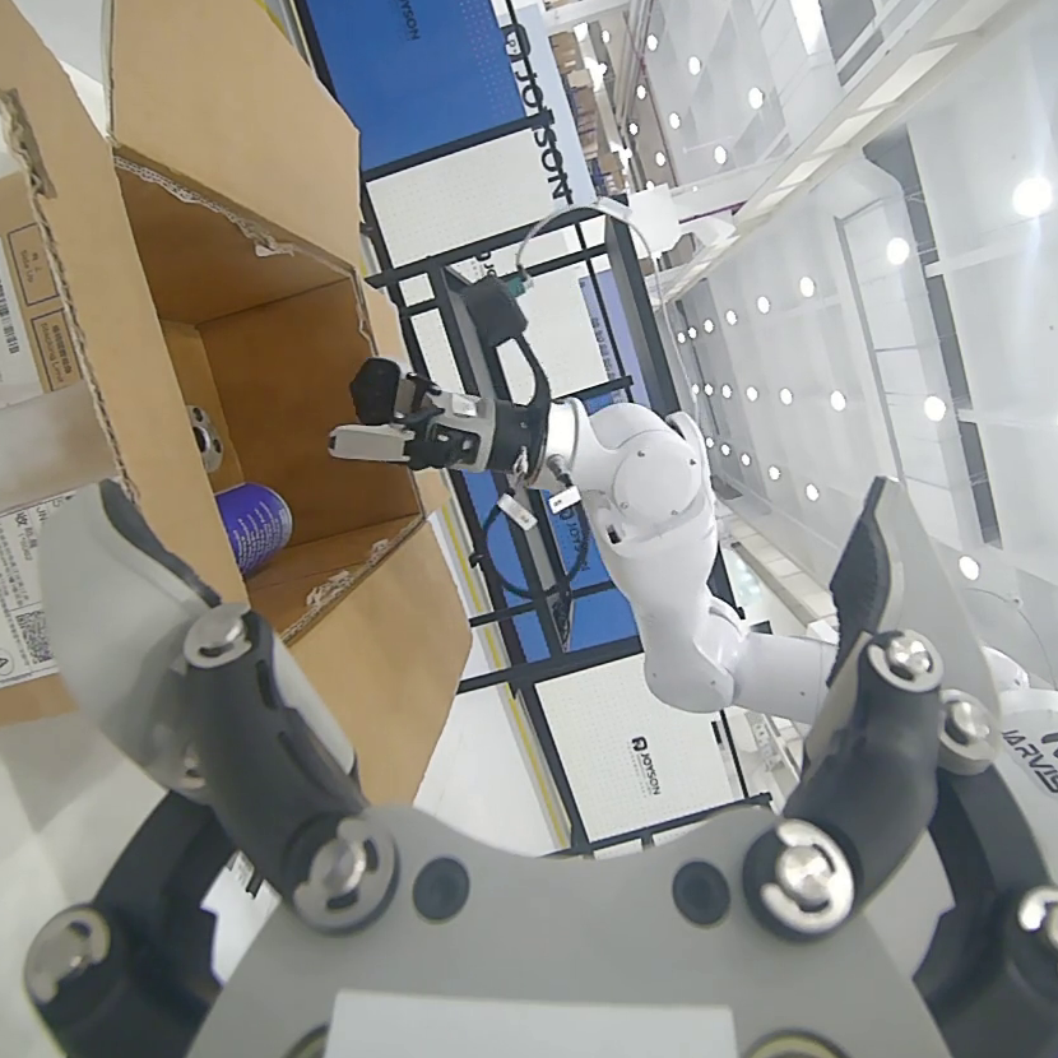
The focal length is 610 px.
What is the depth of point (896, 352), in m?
4.623
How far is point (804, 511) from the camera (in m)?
6.294
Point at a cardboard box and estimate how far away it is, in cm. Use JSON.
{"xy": [182, 264], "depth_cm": 40.2}
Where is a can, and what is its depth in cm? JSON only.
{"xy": [256, 516], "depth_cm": 44.4}
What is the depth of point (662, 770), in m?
3.638
